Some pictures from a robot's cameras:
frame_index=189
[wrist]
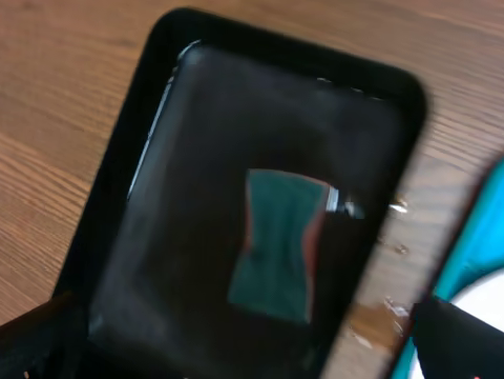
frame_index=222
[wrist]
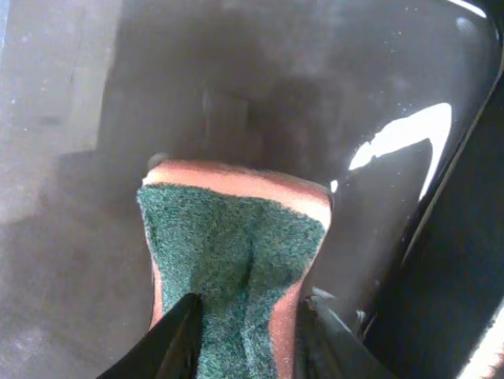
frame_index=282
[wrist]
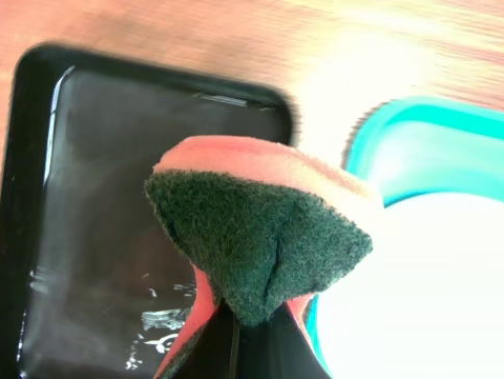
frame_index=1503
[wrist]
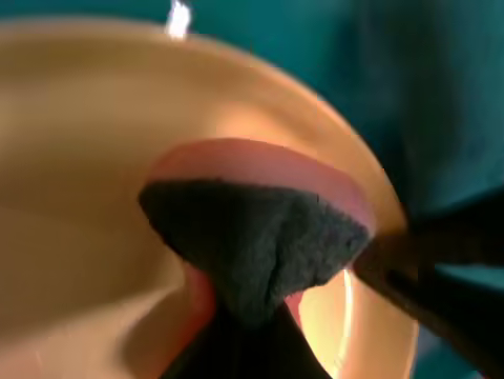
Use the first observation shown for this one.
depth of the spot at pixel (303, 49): 223mm.
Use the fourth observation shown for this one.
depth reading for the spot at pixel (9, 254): 90mm.
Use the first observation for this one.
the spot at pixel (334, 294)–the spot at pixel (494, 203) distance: 116mm.
